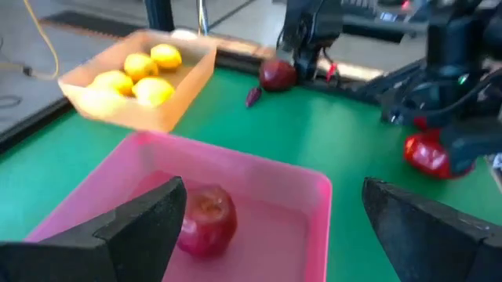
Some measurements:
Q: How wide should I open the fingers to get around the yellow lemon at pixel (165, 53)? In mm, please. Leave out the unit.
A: 60
